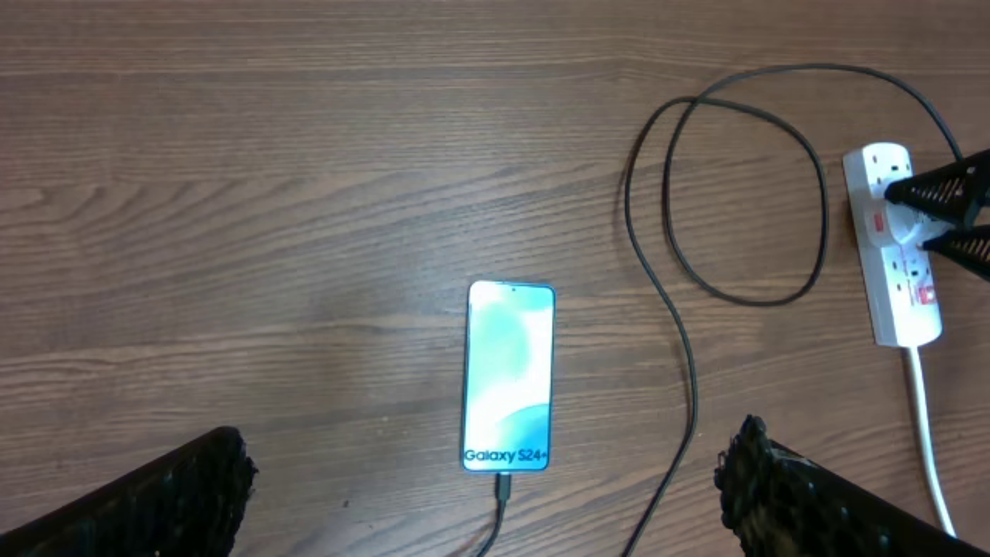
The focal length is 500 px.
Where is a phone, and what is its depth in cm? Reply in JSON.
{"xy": [511, 307], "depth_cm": 43.2}
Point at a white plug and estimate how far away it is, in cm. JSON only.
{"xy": [894, 226], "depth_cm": 47.4}
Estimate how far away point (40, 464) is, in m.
0.359
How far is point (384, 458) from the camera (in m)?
0.408
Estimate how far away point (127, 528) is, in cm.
6.7
